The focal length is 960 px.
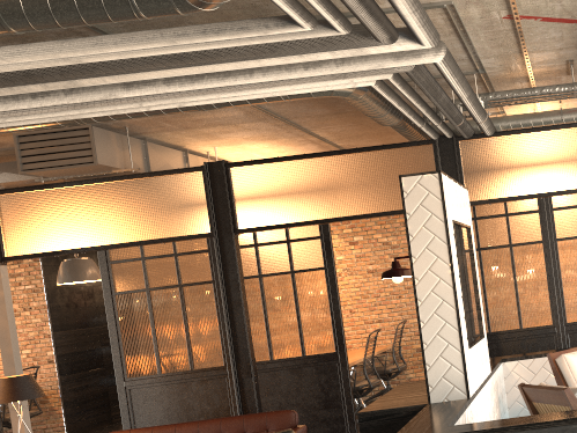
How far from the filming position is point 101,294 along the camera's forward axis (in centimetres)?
1607

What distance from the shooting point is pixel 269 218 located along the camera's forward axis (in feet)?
29.2

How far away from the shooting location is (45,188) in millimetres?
9396

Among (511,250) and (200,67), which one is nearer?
(200,67)

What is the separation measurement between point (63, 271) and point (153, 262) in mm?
1616

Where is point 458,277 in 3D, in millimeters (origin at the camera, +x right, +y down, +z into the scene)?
(936, 337, 5580)

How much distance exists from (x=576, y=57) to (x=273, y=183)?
2906mm

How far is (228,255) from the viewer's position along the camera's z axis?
8965 millimetres

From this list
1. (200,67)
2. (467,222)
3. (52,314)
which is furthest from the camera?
(52,314)

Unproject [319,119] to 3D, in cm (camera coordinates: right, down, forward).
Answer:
(30, -88, 935)

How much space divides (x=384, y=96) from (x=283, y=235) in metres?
3.69

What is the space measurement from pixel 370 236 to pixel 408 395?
24.8 ft

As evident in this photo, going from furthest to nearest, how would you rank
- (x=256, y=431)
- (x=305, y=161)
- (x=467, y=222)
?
(x=305, y=161)
(x=256, y=431)
(x=467, y=222)

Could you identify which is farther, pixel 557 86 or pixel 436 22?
pixel 557 86

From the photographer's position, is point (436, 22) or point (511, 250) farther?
point (511, 250)

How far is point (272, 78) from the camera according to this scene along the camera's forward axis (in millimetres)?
5662

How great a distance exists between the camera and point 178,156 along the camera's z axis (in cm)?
1020

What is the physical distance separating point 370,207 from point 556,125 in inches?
69.4

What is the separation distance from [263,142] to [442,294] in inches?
208

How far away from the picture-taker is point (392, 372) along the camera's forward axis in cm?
1227

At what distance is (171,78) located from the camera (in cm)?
578

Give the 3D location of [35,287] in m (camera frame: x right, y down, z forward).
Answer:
(-3.18, 1.00, 14.72)

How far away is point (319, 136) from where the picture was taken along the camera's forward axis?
10268 millimetres
